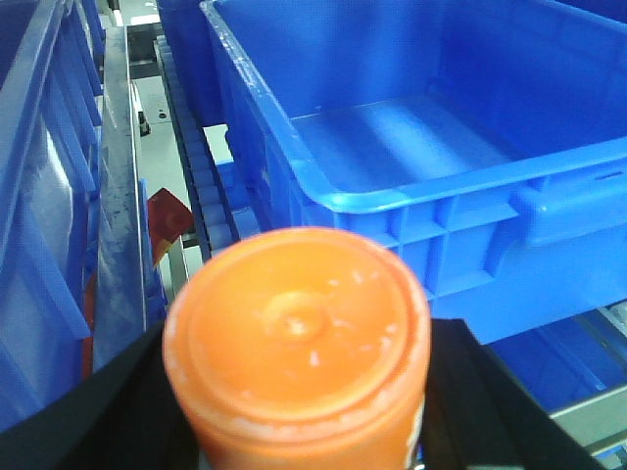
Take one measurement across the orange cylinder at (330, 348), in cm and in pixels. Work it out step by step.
Actual size ≈ 4.7 cm
Opposite edges: (163, 348), (430, 348)
Apparent size = 430 - 163 = 267 px
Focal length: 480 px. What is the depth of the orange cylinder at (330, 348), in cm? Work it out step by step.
Depth = focal length × actual size / apparent size = 480 × 4.7 / 267 = 8.4 cm
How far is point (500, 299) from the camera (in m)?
0.310
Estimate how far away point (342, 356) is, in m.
0.081
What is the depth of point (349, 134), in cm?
61.0
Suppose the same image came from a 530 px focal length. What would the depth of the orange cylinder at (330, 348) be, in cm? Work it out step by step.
Depth = focal length × actual size / apparent size = 530 × 4.7 / 267 = 9.3 cm
